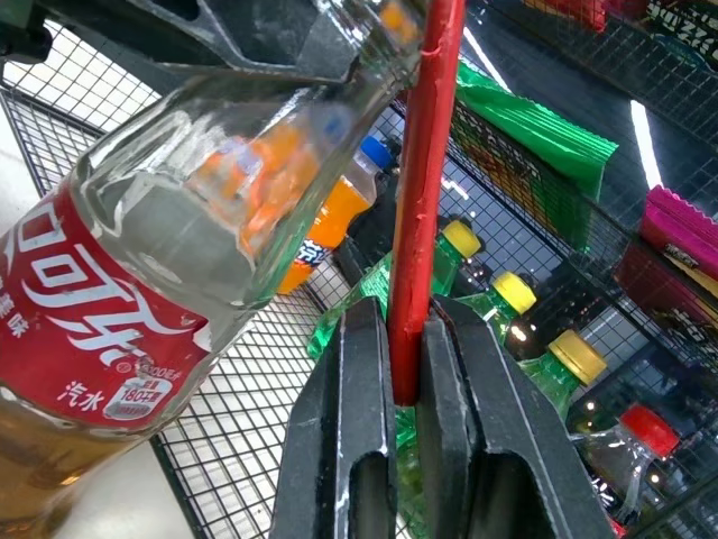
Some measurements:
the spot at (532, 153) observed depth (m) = 0.22
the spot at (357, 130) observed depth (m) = 0.10
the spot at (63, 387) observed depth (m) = 0.10
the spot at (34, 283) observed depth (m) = 0.10
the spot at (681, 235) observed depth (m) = 0.17
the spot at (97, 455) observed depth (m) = 0.11
